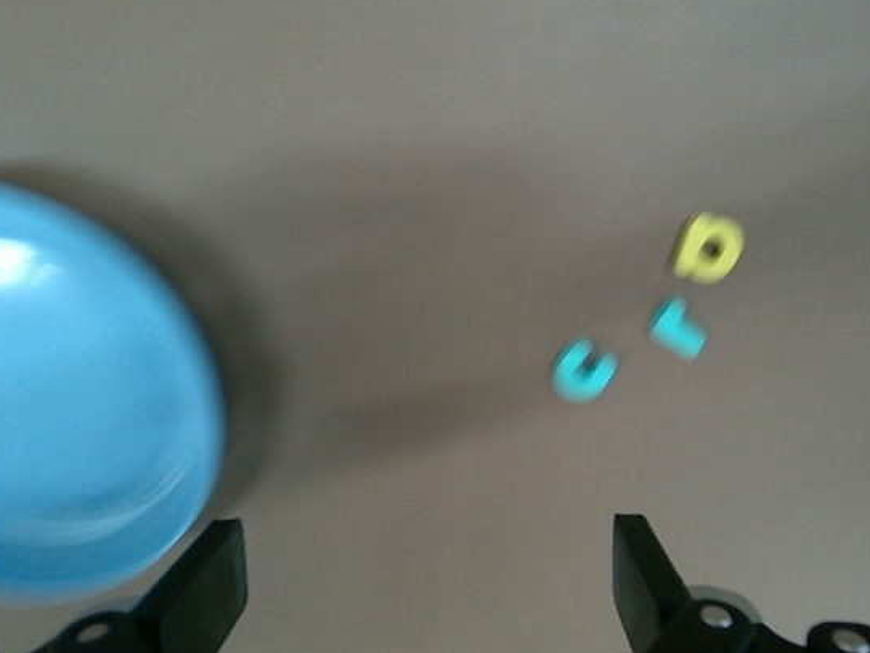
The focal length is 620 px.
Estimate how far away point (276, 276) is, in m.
0.28
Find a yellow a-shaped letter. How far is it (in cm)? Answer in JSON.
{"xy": [711, 241], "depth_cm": 27.4}
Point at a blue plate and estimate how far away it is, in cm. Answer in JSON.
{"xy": [90, 408], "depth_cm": 28.9}
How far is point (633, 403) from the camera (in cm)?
30.0
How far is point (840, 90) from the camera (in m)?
0.26
